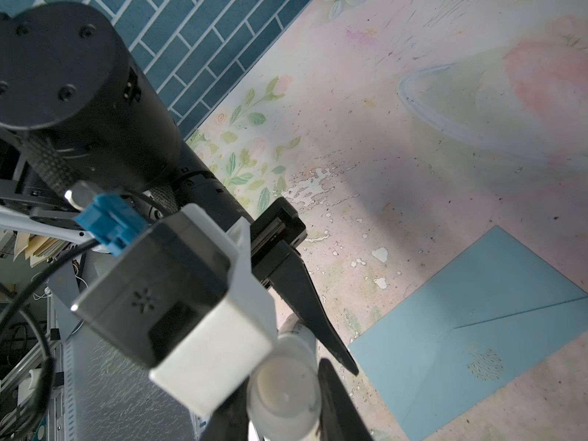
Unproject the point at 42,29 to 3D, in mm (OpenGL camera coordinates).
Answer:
(-100, 71, -96)

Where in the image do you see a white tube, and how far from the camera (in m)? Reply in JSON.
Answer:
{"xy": [281, 397], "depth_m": 0.076}

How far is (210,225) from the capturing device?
0.090 m

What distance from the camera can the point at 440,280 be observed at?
0.305 meters

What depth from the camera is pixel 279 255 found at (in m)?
0.137

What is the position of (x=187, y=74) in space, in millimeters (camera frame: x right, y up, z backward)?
(-246, 314, -572)

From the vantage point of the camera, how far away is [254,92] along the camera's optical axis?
1.797 ft

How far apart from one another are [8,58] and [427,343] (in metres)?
0.383

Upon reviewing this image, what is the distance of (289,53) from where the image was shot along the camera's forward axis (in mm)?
532

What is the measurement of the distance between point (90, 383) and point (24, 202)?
1.923 feet

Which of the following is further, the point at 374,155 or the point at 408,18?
the point at 408,18

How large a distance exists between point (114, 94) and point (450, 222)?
1.144ft

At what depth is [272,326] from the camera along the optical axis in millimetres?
73

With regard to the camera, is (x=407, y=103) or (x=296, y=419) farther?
(x=407, y=103)

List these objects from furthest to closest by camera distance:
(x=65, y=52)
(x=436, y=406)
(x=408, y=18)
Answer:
(x=408, y=18) → (x=436, y=406) → (x=65, y=52)

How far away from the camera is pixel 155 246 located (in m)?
0.057

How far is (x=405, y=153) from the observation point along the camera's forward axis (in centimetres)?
36.8

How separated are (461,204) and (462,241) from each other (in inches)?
1.71
